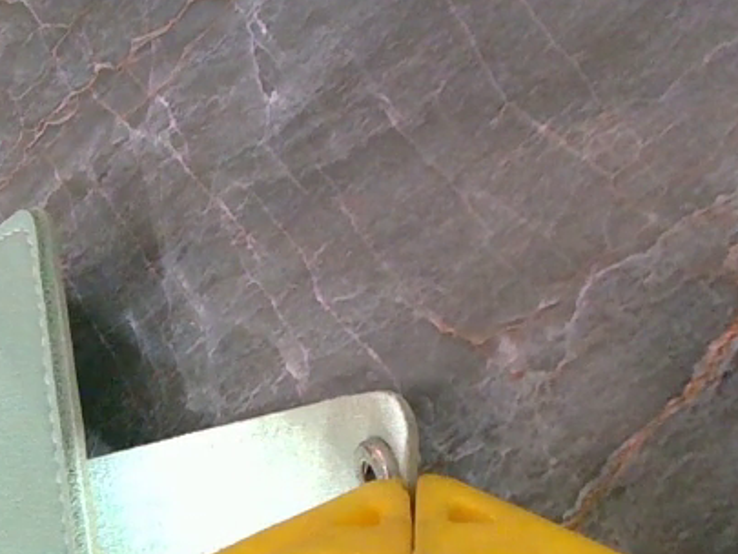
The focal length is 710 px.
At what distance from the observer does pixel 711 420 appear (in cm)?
8.9

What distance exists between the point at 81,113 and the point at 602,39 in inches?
4.00

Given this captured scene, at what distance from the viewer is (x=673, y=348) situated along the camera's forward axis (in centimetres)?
9.2

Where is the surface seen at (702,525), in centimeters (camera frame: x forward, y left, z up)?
(8.9, -4.2, -3.2)

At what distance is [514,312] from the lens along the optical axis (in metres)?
0.10

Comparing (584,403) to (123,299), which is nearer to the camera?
(584,403)

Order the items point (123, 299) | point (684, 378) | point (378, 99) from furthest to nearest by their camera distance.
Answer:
point (123, 299) → point (378, 99) → point (684, 378)

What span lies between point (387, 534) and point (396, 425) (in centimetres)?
2.9

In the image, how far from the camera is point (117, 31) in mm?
142

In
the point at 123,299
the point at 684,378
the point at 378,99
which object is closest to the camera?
the point at 684,378

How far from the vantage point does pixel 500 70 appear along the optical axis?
10.6cm

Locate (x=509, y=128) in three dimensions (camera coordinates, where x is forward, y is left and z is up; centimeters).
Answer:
(10.4, -2.1, 2.2)

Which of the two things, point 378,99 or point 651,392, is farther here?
point 378,99

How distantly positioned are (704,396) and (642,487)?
1.5 centimetres

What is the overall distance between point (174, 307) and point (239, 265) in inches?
0.61

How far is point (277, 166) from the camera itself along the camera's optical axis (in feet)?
0.40

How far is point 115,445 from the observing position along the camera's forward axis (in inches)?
5.23

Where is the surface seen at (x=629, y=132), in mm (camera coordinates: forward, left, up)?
(97, -36, 20)

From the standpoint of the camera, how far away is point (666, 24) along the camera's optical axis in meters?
0.10

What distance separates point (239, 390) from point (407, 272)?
0.04m

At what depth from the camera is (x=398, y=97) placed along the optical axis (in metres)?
0.11

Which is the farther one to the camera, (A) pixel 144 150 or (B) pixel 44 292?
(A) pixel 144 150

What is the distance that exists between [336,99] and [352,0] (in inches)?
0.67
